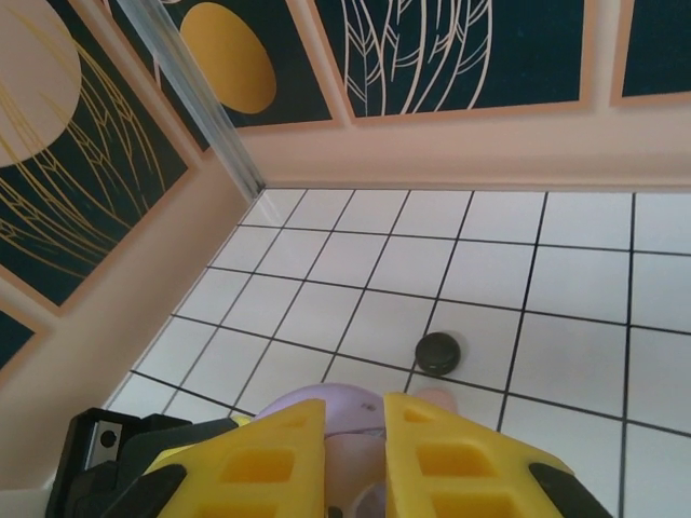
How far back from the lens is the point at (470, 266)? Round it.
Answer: Close to 0.54 m.
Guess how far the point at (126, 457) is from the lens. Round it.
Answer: I'd say 0.13 m.
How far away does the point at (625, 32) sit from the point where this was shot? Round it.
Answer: Approximately 0.44 m.
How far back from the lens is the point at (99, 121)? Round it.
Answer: Its depth is about 0.62 m.
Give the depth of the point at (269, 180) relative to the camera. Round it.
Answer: 0.87 m from the camera.
